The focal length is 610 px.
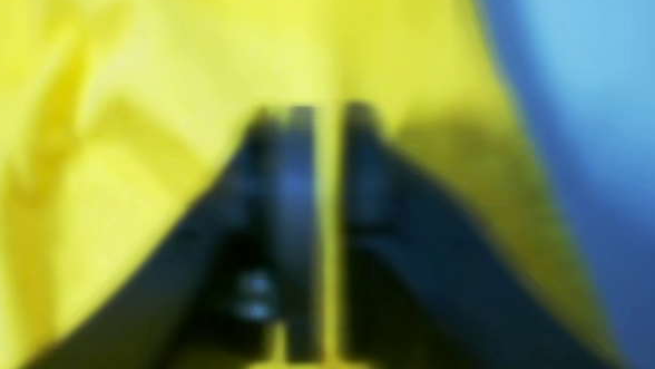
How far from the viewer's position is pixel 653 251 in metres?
0.148

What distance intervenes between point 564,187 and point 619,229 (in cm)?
1.7

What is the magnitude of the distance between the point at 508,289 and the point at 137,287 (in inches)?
1.78

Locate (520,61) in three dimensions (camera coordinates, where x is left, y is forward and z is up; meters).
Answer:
(-0.047, 0.148, 0.030)

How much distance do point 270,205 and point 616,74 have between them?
0.101 m

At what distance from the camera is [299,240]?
9.1 cm

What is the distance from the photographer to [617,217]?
148 millimetres

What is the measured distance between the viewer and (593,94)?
0.148 metres

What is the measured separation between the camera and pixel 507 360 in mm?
63

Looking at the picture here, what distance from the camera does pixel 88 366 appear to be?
2.46 inches

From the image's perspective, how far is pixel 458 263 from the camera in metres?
0.078

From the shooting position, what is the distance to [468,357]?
0.063 meters

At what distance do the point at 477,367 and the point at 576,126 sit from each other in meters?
0.102

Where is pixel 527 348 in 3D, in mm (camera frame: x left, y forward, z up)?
(-21, 65, -17)

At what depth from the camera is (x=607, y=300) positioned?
0.487 feet

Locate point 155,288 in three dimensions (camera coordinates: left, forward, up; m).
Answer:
(0.021, 0.074, -0.013)
